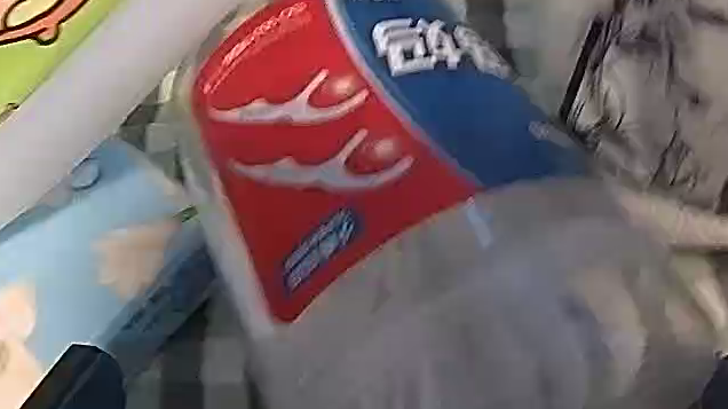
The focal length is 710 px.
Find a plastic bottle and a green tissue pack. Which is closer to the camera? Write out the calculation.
Plastic bottle: pixel (394, 196), depth: about 8.6 cm
Green tissue pack: pixel (16, 13), depth: about 17.0 cm
Depths: 8.6 < 17.0
Closer: plastic bottle
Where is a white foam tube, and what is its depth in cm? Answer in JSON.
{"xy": [165, 24], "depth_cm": 11.2}
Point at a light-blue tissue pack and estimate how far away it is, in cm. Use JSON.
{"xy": [62, 288], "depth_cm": 12.6}
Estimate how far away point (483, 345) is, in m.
0.078
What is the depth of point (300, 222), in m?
0.089
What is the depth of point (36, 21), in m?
0.168
